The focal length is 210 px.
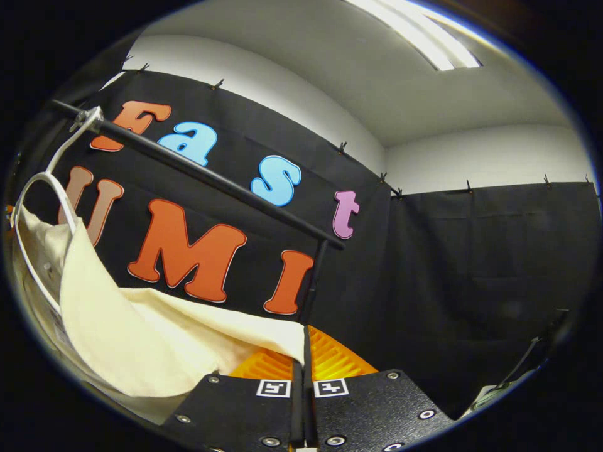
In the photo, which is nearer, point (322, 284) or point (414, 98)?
point (322, 284)

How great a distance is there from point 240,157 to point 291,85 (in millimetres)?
1257

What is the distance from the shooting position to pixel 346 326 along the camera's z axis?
100.5 centimetres

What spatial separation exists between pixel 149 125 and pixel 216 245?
2.164ft

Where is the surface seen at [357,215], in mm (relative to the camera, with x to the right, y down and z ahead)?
(327, -74, 1146)

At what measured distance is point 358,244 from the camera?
1128 mm

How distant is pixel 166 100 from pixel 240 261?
90.8 centimetres

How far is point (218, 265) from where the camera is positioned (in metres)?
0.724

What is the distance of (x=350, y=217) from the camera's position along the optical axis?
3.658 ft

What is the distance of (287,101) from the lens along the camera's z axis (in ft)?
4.419

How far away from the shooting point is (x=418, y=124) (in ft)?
4.983

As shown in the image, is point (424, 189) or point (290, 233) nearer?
point (290, 233)

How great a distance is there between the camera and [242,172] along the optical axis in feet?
2.570

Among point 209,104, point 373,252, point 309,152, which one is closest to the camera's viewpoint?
point 209,104

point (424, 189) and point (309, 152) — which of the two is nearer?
point (309, 152)

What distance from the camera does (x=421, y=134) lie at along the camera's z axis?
1625 millimetres

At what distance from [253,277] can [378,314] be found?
817 mm

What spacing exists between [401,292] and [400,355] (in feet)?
1.449

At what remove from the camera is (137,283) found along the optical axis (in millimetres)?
535

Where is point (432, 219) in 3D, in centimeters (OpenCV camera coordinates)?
(85.7, -5.4, 111.2)

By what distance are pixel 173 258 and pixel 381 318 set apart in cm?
116.1

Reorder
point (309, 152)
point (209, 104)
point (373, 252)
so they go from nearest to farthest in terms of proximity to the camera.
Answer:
point (209, 104) < point (309, 152) < point (373, 252)

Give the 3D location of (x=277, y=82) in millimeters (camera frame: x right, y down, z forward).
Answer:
(-198, -1410, 1299)
